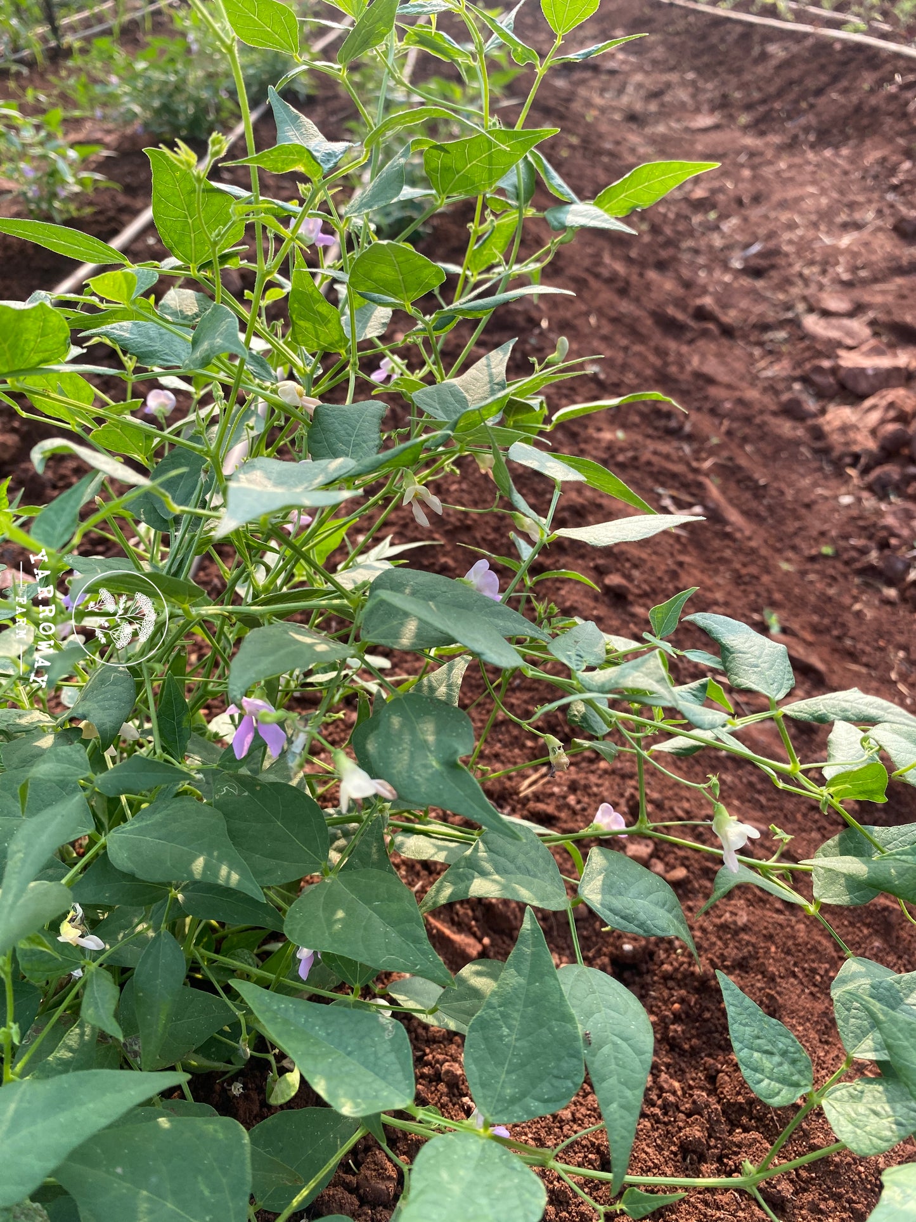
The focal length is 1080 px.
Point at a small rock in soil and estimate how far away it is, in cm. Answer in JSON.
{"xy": [837, 330], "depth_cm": 112.3}
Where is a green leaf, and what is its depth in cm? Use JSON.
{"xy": [613, 1053], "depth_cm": 38.6}
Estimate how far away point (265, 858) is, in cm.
41.3
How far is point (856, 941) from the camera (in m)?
0.602
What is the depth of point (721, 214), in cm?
139.9
